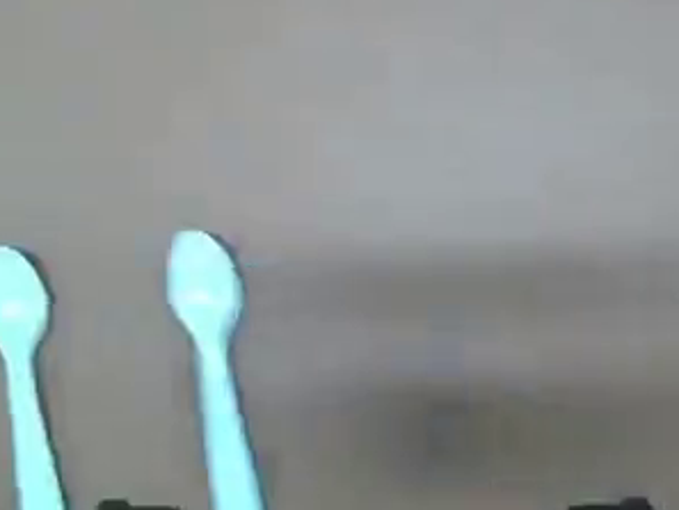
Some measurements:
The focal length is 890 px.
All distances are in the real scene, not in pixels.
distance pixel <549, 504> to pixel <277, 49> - 0.263 meters
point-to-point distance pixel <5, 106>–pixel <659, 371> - 0.352 meters
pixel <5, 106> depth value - 0.463 meters
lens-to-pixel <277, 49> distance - 0.439 meters
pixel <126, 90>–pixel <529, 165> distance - 0.203 meters
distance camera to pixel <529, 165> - 0.424 meters
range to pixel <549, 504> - 0.434 meters
